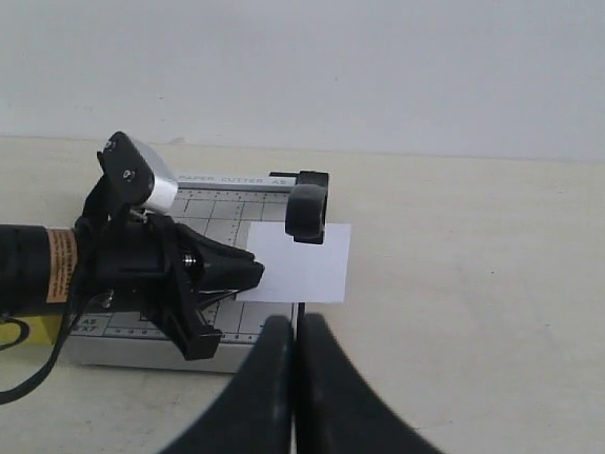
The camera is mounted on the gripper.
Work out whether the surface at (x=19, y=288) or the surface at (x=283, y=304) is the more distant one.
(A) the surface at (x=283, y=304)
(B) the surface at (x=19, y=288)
A
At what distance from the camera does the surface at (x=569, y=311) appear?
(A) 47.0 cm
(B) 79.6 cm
A
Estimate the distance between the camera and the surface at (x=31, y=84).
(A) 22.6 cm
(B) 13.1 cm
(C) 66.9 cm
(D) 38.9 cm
C
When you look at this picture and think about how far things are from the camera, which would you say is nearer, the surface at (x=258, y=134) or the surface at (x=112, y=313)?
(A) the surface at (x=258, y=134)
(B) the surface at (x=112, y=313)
B
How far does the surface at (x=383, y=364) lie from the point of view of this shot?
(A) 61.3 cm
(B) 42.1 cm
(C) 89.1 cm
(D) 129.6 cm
B
